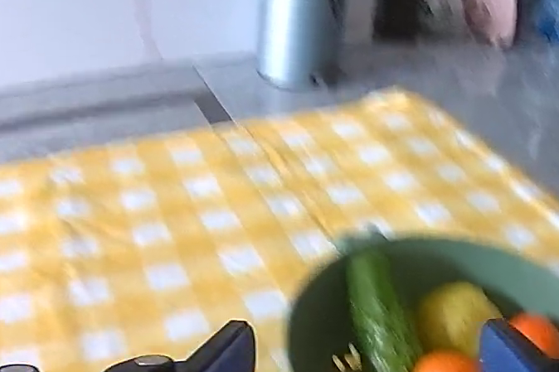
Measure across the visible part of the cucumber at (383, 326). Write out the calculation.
Real span ≈ 3.3 cm
Edges: (355, 335), (410, 319)
Span in pixels = √((410 - 355)² + (335 - 319)²) = 57 px
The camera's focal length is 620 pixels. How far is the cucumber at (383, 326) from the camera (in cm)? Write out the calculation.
Distance = focal length × real span / span in pixels = 620 × 3.3 / 57 = 35.9 cm
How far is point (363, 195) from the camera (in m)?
0.59
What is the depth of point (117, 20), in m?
1.64
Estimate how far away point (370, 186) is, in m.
0.61
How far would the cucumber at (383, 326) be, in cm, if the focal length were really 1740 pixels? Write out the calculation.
Distance = focal length × real span / span in pixels = 1740 × 3.3 / 57 = 100.7 cm
